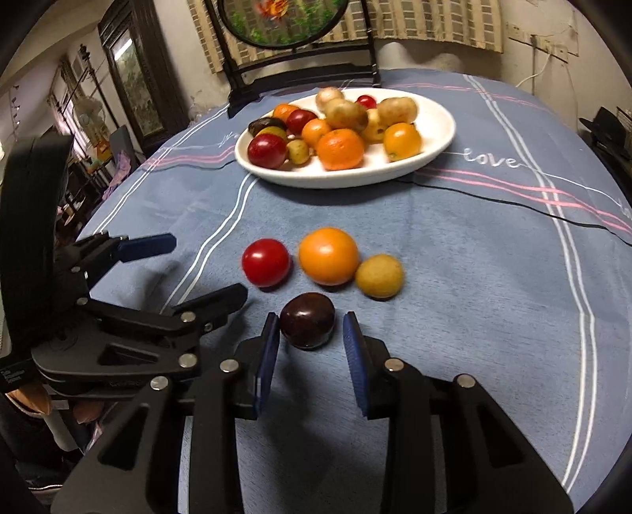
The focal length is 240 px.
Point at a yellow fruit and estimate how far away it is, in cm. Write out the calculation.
Position in the image: (380, 273)
Opposite edges: (355, 276), (404, 276)
Size in pixels = 404 - 355 = 49 px
Physical size ~ 2.8 cm
Depth = focal length * physical size / size in pixels = 240 * 2.8 / 49 = 13.7 cm
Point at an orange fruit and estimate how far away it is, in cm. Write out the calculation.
Position in the image: (328, 254)
Opposite edges: (316, 230), (342, 283)
Size in pixels = sqrt((342 - 316)**2 + (283 - 230)**2) = 59 px
Physical size ~ 3.5 cm
Depth = focal length * physical size / size in pixels = 240 * 3.5 / 59 = 14.2 cm
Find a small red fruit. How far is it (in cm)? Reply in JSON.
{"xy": [266, 148], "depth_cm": 20.5}
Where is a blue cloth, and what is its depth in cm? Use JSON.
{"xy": [514, 297], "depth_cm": 11.2}
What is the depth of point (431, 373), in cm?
10.4
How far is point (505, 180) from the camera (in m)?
0.168
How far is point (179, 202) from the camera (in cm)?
26.8
